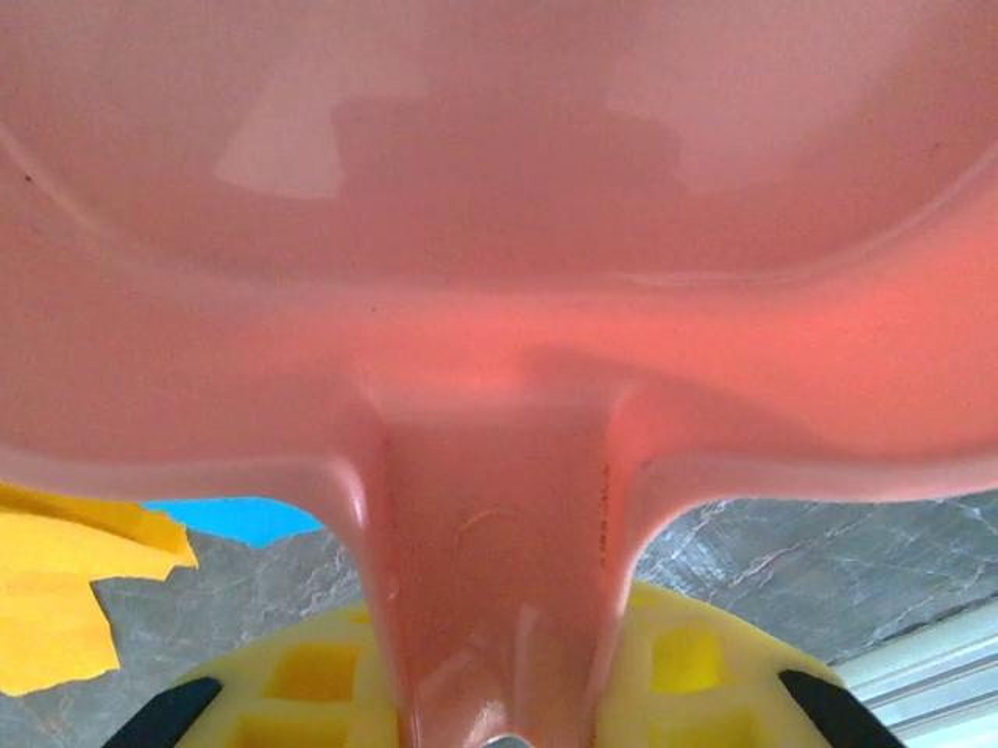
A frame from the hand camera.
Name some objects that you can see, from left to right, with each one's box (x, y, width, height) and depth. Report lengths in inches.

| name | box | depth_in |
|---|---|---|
| yellow cloth | [0, 486, 196, 209] | 6.3 |
| blue cloth | [145, 497, 178, 50] | 5.2 |

